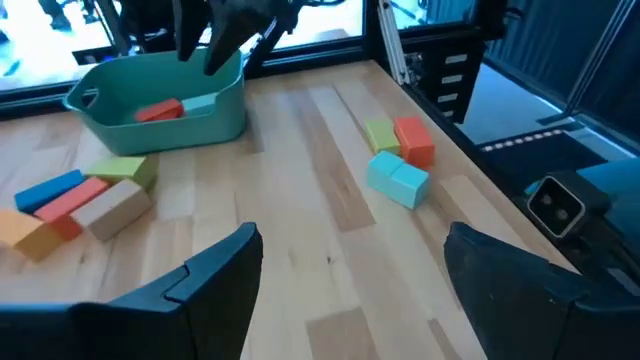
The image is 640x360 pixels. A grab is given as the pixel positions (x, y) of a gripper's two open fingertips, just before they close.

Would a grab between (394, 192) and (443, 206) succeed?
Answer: No

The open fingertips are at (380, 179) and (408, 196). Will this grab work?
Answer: No

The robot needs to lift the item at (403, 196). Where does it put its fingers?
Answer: [[363, 172], [427, 205]]

